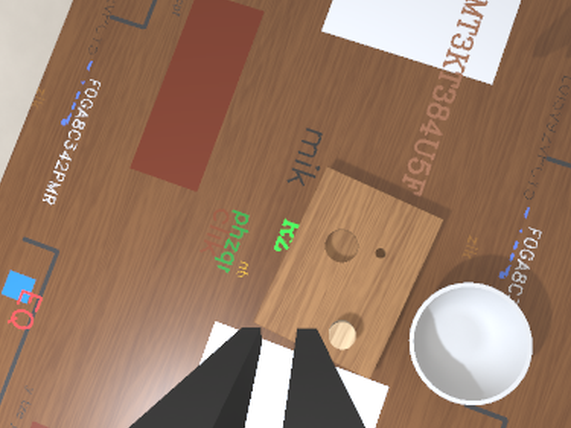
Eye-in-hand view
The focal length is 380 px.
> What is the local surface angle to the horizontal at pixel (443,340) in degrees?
0
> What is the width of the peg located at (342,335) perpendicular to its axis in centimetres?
2.0
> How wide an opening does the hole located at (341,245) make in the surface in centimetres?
2.5
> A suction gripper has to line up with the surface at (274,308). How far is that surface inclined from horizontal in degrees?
0
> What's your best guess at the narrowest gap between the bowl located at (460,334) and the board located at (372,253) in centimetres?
1.2
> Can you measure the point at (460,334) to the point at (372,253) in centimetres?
9.0
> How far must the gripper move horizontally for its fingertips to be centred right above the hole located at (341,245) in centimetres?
4.2
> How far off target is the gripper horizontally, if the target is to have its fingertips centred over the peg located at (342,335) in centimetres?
3.8
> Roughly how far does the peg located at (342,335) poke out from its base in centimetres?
0.9
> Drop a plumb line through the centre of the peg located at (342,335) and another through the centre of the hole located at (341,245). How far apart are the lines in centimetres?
6.5
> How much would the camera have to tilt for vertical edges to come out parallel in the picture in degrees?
80
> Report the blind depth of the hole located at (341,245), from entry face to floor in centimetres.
0.8
